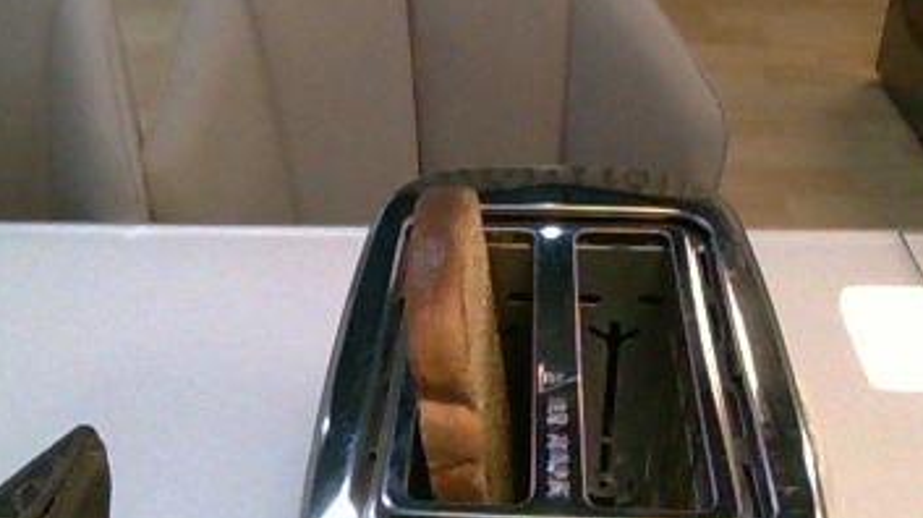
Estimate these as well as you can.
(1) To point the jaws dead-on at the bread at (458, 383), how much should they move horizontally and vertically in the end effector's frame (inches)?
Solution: 0.2 inches to the left, 4.9 inches down
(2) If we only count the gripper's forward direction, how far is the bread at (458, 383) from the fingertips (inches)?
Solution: 6.8 inches
